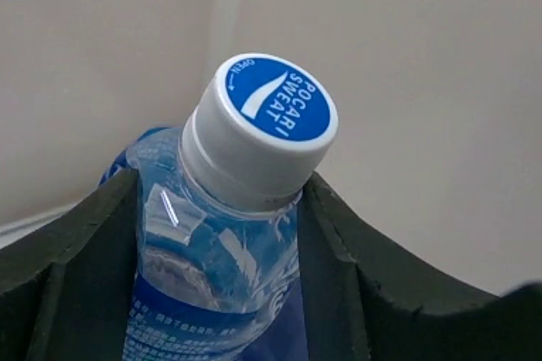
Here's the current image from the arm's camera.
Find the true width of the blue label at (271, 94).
I'd estimate 2.6 centimeters.
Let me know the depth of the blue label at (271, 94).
Approximately 12.8 centimeters.
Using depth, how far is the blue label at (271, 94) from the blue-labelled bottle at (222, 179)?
Around 2.3 centimeters, point to point.
